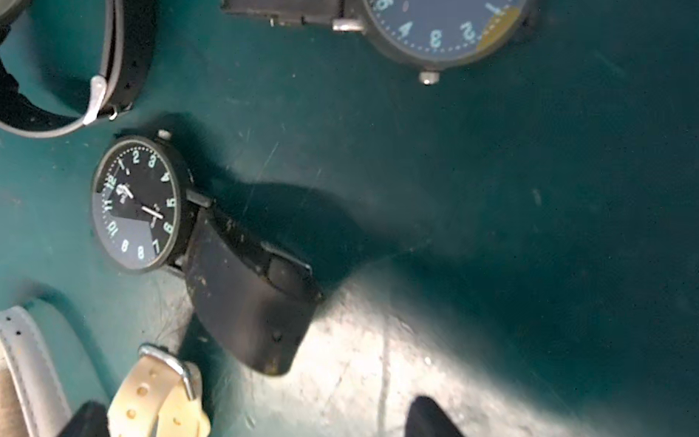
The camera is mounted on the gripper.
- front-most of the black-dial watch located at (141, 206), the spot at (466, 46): The spot at (466, 46)
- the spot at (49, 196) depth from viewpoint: 17 centimetres
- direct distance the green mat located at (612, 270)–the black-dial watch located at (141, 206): 12 centimetres
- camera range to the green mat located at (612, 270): 13 centimetres
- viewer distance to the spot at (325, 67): 14 centimetres
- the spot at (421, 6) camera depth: 11 centimetres
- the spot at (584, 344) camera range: 13 centimetres
